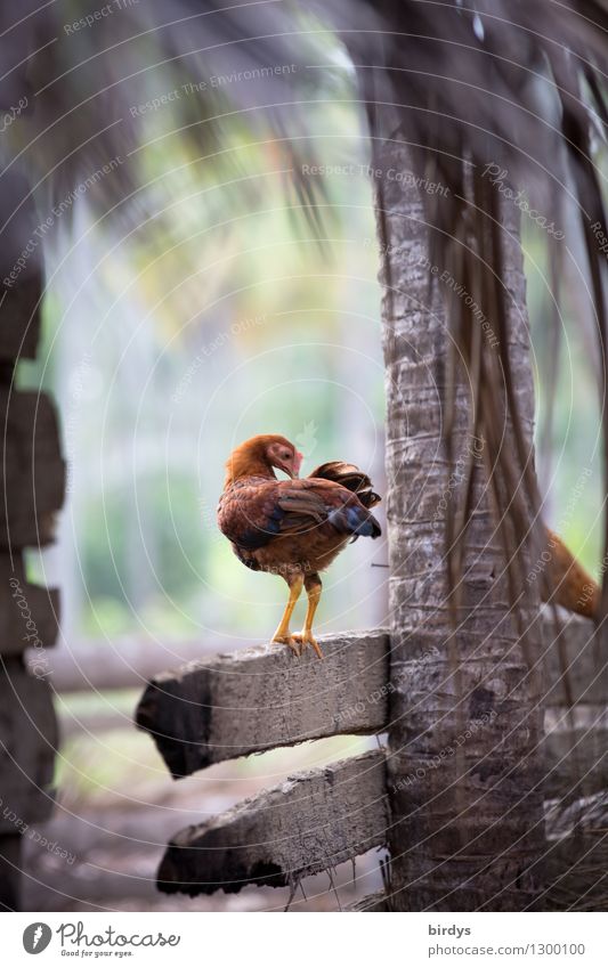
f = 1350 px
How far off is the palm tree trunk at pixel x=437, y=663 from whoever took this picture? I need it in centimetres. 192.6cm.
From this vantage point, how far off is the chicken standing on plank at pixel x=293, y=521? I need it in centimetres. 178.4cm.
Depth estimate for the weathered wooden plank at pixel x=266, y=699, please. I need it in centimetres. 178.8cm.
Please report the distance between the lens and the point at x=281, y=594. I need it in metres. 1.881m.
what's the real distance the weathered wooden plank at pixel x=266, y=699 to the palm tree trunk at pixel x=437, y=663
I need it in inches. 11.0in.
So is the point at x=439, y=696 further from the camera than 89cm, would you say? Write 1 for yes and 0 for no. 1
